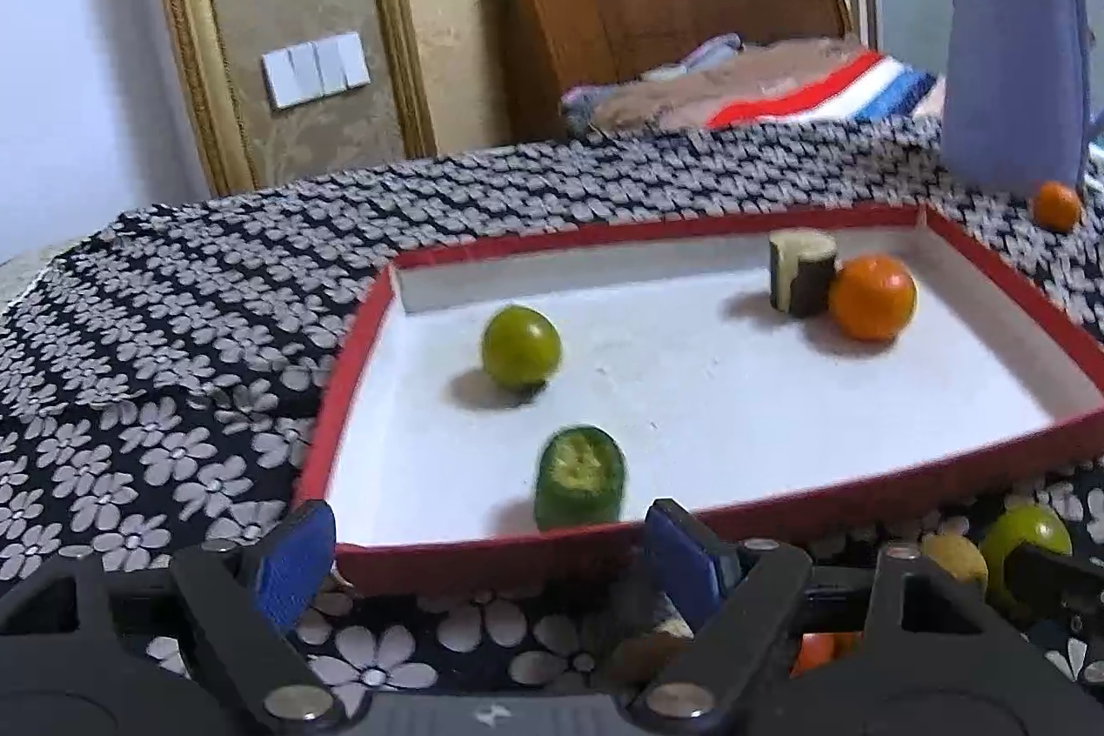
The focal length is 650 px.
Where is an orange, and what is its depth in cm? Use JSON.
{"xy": [872, 299], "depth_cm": 25.7}
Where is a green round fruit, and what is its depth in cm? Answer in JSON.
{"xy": [519, 338], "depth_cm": 26.7}
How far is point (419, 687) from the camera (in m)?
0.173
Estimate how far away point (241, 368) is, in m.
0.336
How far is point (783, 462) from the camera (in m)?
0.222
